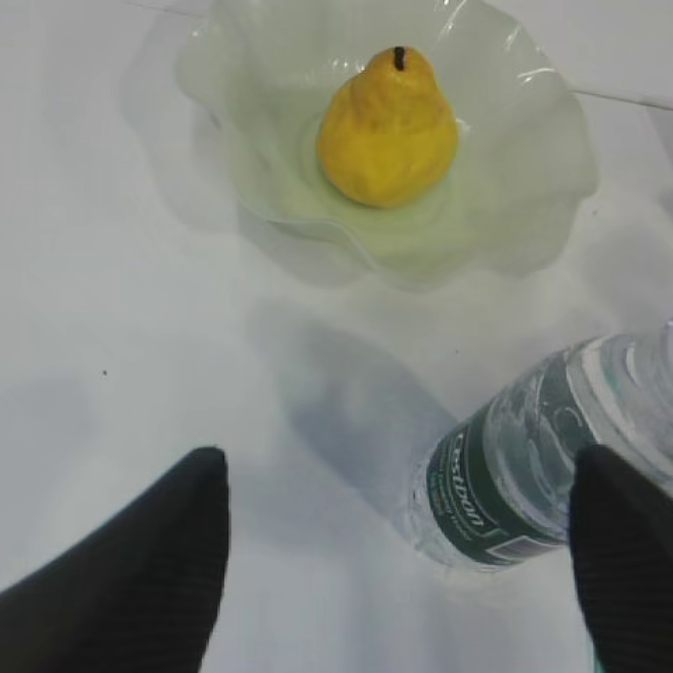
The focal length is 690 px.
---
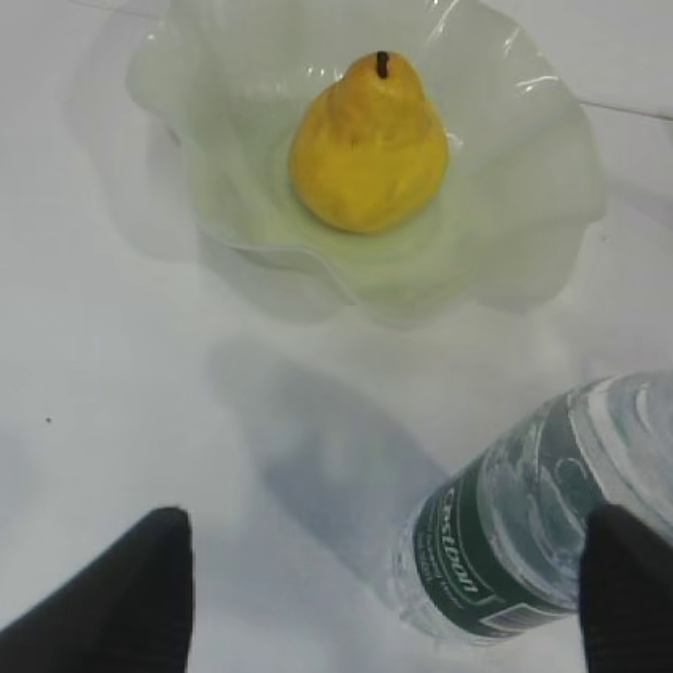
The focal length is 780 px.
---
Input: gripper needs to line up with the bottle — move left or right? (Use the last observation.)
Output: Right
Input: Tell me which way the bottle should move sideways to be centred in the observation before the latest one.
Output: Left
